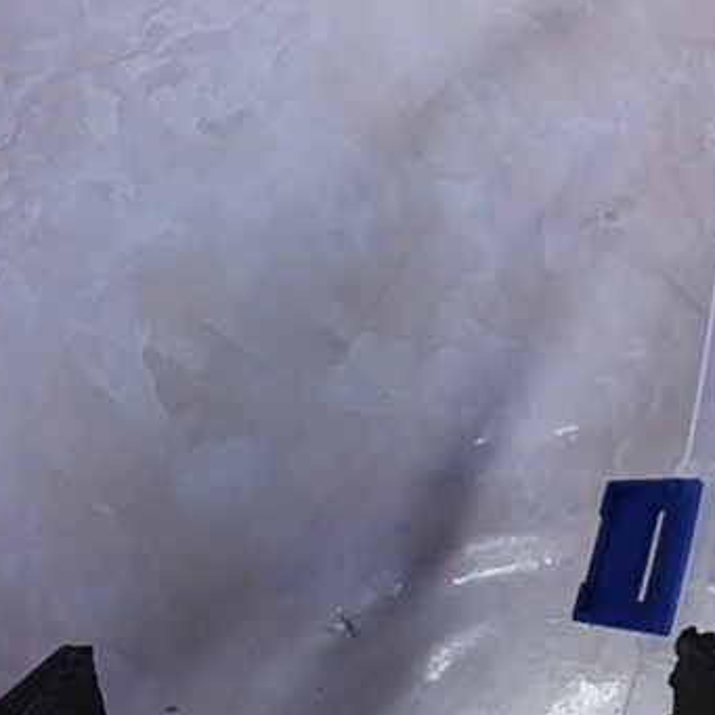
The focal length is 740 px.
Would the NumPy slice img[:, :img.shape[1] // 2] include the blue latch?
no
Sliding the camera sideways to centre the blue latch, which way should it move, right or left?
right
